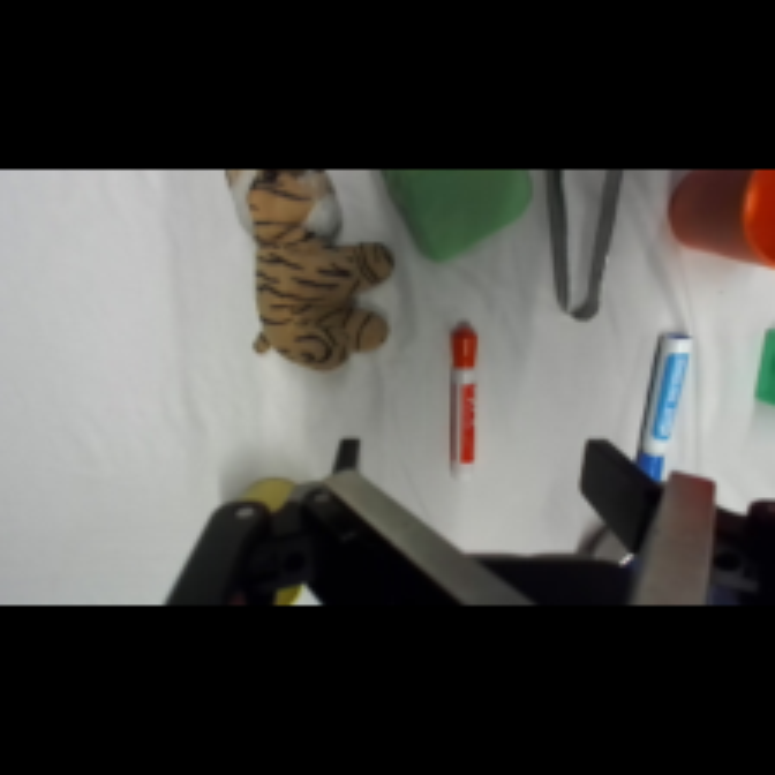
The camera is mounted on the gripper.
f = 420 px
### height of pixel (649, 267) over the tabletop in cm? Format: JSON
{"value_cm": 0.0}

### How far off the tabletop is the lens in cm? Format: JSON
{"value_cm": 31.7}

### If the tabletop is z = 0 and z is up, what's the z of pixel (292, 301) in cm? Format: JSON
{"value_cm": 5.8}

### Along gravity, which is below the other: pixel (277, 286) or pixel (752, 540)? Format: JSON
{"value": "pixel (277, 286)"}

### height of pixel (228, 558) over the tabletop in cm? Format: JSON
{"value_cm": 24.7}

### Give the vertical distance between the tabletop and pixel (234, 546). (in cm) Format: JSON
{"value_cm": 24.3}

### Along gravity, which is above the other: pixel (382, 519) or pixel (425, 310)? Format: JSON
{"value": "pixel (382, 519)"}

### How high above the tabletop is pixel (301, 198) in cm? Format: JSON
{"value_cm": 4.9}

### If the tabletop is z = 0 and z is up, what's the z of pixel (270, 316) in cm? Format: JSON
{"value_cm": 5.1}

